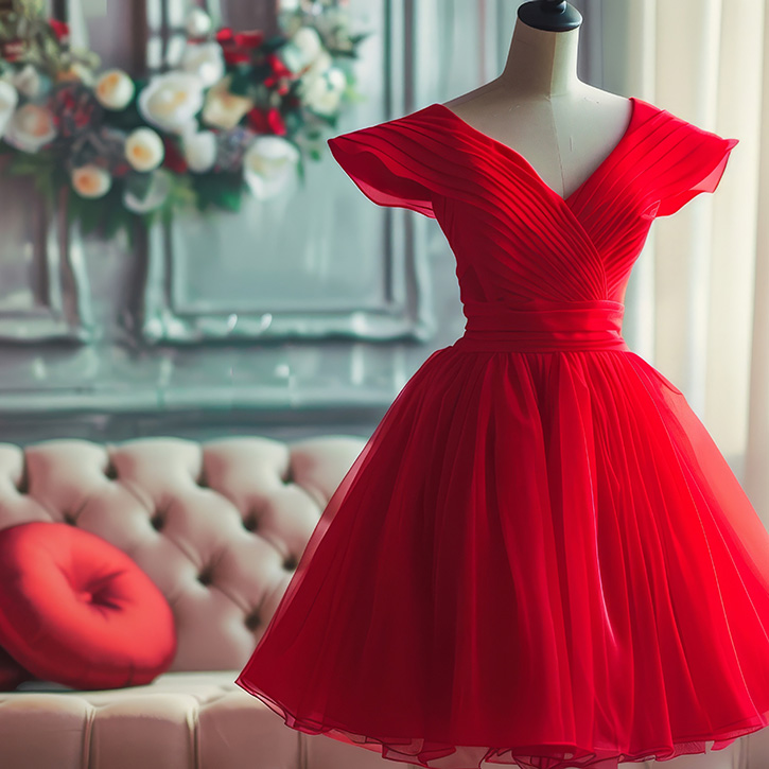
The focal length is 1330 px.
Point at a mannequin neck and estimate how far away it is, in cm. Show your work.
Location: (541, 62)
Opposite edges: (497, 79), (578, 52)
Size in pixels = sqrt((578 - 497)^2 + (79 - 52)^2) = 85 px
Actual size ≈ 11.9 cm
Depth = focal length * actual size / size in pixels = 1330 * 11.9 / 85 = 186.2 cm
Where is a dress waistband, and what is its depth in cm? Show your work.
Location: (543, 327)
Opposite edges: (465, 329), (622, 322)
Size in pixels = sqrt((622 - 465)^2 + (329 - 322)^2) = 157 px
Actual size ≈ 21.0 cm
Depth = focal length * actual size / size in pixels = 1330 * 21.0 / 157 = 177.9 cm
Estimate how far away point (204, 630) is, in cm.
265.5
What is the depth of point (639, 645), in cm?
162.4
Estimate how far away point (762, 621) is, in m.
1.714
